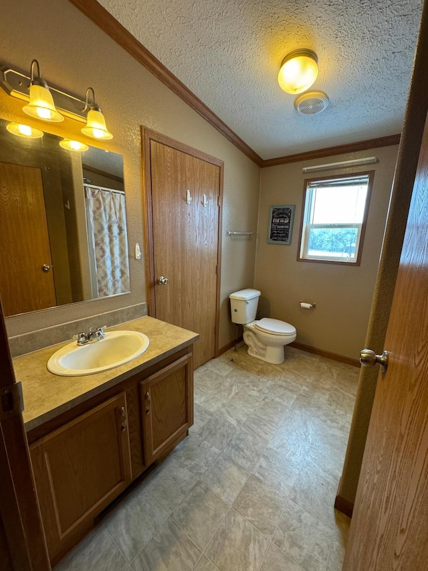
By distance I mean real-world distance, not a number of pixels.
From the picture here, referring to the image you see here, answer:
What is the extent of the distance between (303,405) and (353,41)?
2.49 meters

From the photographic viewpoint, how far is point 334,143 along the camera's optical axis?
237cm

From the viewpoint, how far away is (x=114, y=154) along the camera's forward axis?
1429 mm

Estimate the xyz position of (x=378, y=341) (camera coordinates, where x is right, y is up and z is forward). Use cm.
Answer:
(75, -25, 105)

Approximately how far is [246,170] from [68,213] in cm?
206

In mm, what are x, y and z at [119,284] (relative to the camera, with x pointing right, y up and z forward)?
(-649, 9, 1572)

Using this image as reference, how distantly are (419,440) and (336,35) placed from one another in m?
1.86

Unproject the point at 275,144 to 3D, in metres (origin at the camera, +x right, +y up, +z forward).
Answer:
(0.67, 1.52, 2.46)

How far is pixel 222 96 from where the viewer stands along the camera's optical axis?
181 cm

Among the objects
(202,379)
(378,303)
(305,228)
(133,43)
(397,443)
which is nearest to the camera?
(397,443)

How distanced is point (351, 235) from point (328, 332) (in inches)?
44.7

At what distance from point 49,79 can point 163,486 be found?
2236mm

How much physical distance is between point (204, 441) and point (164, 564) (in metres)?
0.64

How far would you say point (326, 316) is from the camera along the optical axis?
272cm

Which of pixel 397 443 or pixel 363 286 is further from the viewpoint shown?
pixel 363 286

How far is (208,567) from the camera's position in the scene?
996 mm

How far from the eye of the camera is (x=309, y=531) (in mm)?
1130

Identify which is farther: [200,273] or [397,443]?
[200,273]

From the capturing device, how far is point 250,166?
273 cm

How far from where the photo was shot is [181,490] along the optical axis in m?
1.30

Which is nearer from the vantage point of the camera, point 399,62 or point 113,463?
point 113,463

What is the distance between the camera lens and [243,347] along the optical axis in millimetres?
3000

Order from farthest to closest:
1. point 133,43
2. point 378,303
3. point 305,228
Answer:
point 305,228, point 133,43, point 378,303
